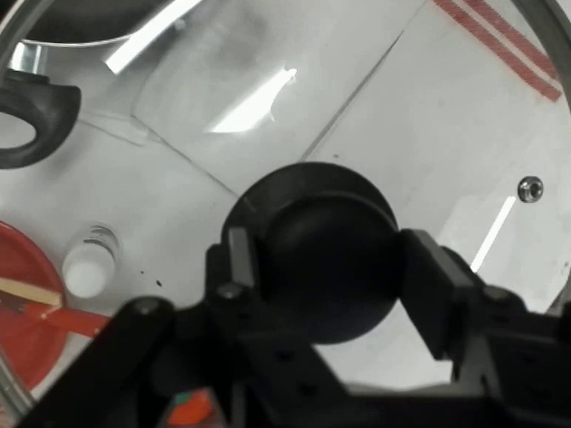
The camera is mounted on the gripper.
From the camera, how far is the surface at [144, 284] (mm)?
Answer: Approximately 447 mm.
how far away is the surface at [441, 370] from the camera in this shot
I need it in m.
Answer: It's 0.523 m away.
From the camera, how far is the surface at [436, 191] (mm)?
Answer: It's about 475 mm away.
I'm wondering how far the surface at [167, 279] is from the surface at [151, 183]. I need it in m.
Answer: Just about 0.083 m.
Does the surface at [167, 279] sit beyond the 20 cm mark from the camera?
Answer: Yes.
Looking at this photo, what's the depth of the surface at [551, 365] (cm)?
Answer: Estimated at 10.2 cm.
